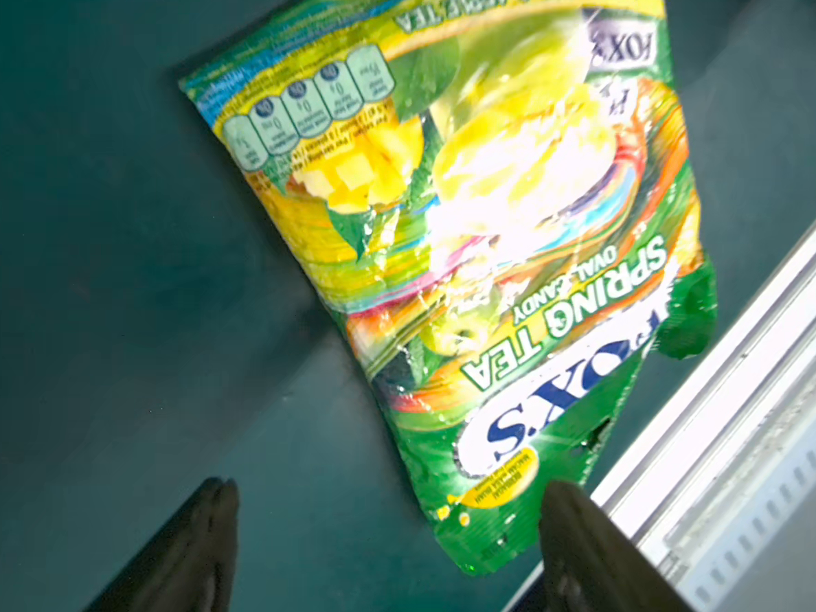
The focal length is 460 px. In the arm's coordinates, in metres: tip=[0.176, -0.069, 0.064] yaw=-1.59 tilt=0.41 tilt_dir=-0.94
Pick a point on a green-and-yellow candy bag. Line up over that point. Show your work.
Green-and-yellow candy bag: pixel (446, 118)
Spot straight below the gripper: (334, 377)
Error right in the image ≈ 0.025 m
Error up in the image ≈ 0.074 m
Image right, in the arm's axes = (cos(yaw), sin(yaw)) = (cos(-1.59), sin(-1.59)) = (-0.019, -1.000)
Image up, in the arm's axes = (-sin(yaw), cos(yaw)) = (1.000, -0.019)
Move = error right × image right + error up × image up = 0.025 × (-0.019, -1.000) + 0.074 × (1.000, -0.019) = (0.074, -0.026) m
Target = tip + move = (0.176, -0.069) + (0.074, -0.026) = (0.250, -0.095) m
Distance to move = √(0.074² + (-0.026)²) = 0.078 m
Lined up before the move (within 0.02 m)? 0.078 ≥ 0.02, so no
